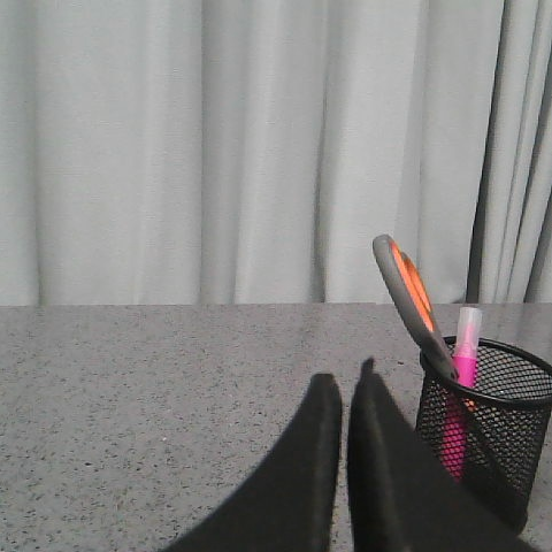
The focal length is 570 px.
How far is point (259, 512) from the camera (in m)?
0.067
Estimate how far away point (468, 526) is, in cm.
6.6
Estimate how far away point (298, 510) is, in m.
0.068
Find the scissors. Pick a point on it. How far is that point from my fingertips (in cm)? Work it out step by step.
Where the fingertips would meet: at (347, 414), depth: about 11.6 cm
Scissors: at (403, 281), depth: about 32.8 cm
Forward = object depth - fingertip depth = 32.8 - 11.6 = 21.2 cm
Right of the fingertips: about 3.2 cm
Down from the fingertips: about -1.7 cm
Straight-line distance = sqrt(forward^2 + right^2 + down^2) = sqrt(21.2^2 + 3.2^2 + (-1.7)^2) = 21.5 cm
